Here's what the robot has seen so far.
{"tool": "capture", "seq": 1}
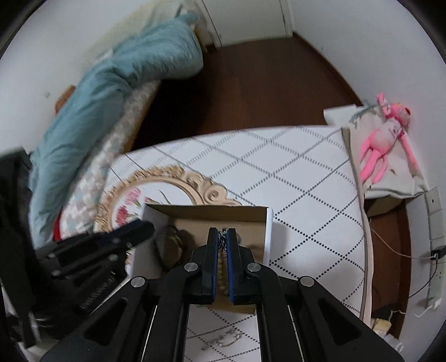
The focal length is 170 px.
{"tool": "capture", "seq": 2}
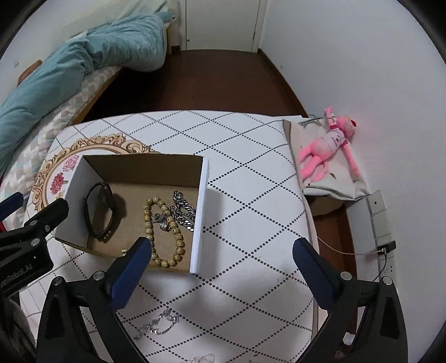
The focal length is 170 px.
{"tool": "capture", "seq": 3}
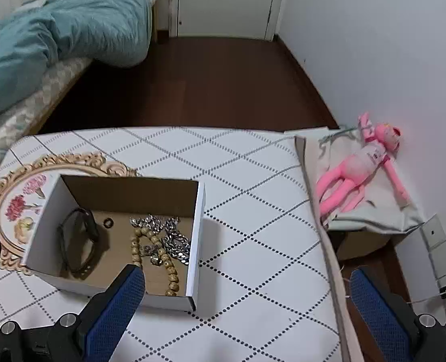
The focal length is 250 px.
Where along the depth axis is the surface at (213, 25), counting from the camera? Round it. 187 centimeters.
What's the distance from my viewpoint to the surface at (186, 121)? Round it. 113 centimeters.
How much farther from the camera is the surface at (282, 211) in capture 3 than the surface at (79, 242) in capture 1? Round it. 19 centimeters.
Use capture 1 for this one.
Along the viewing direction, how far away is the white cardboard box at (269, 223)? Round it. 17 centimeters.
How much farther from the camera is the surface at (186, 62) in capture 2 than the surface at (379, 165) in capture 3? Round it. 66 centimeters.
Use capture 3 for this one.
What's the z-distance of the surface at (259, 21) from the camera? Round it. 183 centimeters.
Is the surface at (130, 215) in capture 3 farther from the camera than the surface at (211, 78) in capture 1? No.
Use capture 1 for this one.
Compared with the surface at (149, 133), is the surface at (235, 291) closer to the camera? Yes.
